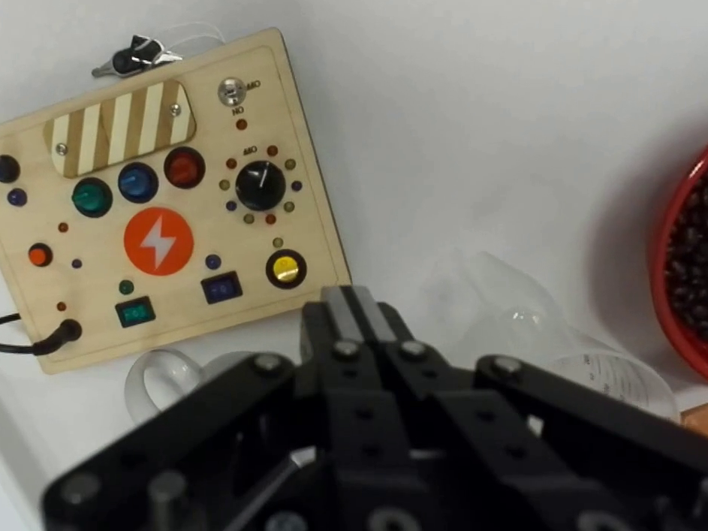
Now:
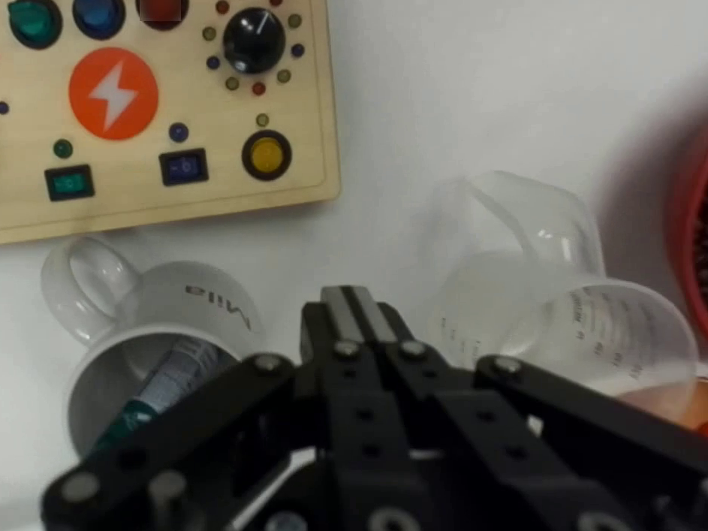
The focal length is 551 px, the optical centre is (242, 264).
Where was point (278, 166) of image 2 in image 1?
[296, 276]
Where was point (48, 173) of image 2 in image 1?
[118, 306]
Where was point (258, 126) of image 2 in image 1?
[275, 247]
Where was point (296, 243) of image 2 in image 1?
hidden
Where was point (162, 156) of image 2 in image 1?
[203, 282]
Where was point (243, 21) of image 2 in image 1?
[249, 171]
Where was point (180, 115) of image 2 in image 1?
[212, 249]
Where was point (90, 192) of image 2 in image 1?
[152, 317]
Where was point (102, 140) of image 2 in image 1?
[154, 276]
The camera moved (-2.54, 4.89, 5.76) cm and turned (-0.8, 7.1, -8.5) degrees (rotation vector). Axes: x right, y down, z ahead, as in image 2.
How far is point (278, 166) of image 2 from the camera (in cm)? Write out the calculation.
Same point in image 1: (296, 276)
Lens distortion: small
With the camera's turn undone = (296, 276) rotated by (0.8, -7.1, 8.5) degrees = (226, 271)
Shift in y = 271 − 166 = 105 px
Pixels from centre = 271 − 264 = 7 px
Depth = (focal length × move down − pixels from centre × move ahead) ÷ shift = (551 × 4.89 − 7 × 5.76) ÷ 105 = (2694.39 − 40.32) ÷ 105 = 2654.07 ÷ 105 = 25.3 cm
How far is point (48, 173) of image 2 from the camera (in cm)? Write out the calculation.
Same point in image 1: (118, 306)
Lens distortion: small
With the camera's turn undone = (118, 306) rotated by (0.8, -7.1, 8.5) degrees = (40, 275)
Shift in y = 275 − 173 = 102 px
Pixels from centre = 275 − 264 = 11 px
Depth = (focal length × move down − pixels from centre × move ahead) ÷ shift = (551 × 4.89 − 11 × 5.76) ÷ 102 = (2694.39 − 63.36) ÷ 102 = 2631.03 ÷ 102 = 25.8 cm
